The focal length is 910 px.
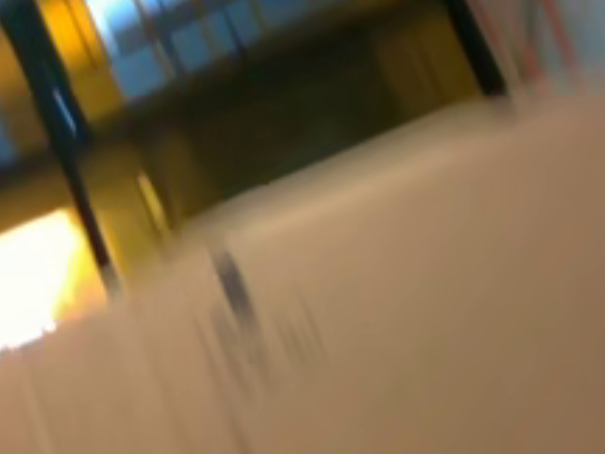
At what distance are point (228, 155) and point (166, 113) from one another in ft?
0.764

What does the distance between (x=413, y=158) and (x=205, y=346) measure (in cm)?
25.3

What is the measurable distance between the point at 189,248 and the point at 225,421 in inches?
6.73

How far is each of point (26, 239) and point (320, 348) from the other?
2.109 m

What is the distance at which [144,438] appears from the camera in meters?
0.855

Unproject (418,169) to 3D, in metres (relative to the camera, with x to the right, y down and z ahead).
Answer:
(0.098, -0.049, 0.874)

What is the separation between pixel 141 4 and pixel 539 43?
1.235 meters

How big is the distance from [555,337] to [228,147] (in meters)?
1.974

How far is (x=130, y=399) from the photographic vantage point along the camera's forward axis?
86.5 centimetres

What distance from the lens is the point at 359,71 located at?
2698 mm

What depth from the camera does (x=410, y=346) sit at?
842 mm

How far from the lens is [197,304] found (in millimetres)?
875

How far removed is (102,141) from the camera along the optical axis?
2.778 m

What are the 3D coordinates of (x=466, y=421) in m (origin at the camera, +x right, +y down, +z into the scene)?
(0.136, 0.169, 0.823)

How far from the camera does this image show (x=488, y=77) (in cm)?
255.2

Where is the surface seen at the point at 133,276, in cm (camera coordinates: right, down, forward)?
(-16.7, 4.7, 89.1)

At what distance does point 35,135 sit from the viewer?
2825 mm

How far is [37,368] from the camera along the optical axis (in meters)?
0.884
